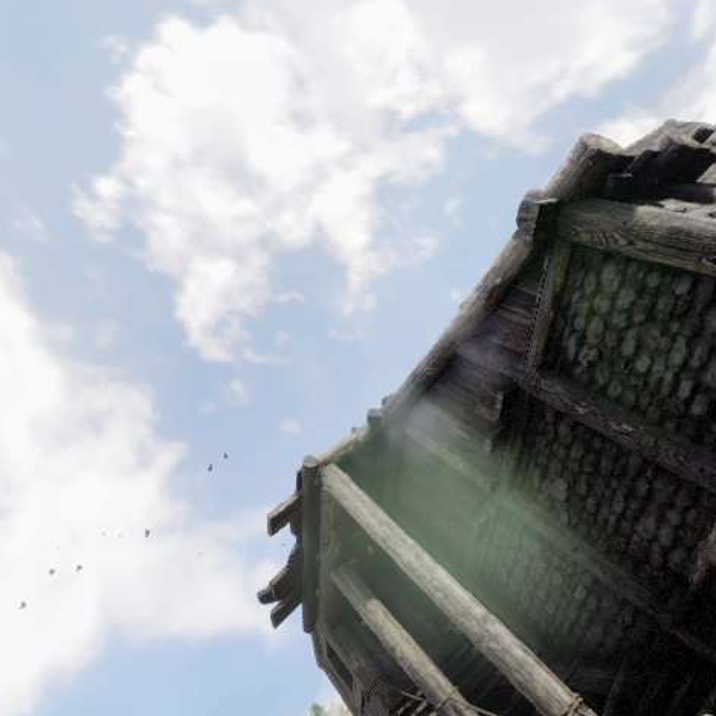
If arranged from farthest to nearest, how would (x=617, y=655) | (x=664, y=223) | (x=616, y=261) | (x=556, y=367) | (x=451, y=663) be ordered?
(x=451, y=663) > (x=617, y=655) > (x=556, y=367) > (x=616, y=261) > (x=664, y=223)

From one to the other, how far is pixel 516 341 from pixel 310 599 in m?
7.53

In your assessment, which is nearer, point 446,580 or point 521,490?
point 446,580

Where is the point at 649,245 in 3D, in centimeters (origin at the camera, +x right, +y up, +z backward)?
(322, 124, -522)

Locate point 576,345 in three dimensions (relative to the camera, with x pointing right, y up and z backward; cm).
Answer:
(298, 16, -650)

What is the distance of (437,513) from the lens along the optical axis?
10149 mm

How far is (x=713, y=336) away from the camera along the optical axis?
5105mm

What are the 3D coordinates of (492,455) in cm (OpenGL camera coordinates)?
(237, -170, -843)

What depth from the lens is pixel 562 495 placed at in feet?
24.1

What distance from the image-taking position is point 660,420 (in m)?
5.82

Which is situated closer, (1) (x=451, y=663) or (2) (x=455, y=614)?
(2) (x=455, y=614)

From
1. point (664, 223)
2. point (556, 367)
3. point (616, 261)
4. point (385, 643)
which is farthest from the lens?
point (385, 643)

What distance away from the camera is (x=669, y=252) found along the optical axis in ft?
16.6

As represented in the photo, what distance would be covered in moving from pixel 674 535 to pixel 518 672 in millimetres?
2620

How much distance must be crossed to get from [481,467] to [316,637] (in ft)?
22.7

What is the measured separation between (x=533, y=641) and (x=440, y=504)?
286 cm

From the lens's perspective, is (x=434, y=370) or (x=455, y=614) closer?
(x=455, y=614)

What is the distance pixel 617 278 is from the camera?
5793mm

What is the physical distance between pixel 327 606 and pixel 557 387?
707 cm

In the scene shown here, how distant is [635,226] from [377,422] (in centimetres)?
617

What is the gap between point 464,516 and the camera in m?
9.47

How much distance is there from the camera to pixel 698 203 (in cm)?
670

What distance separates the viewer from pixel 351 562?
40.8 ft
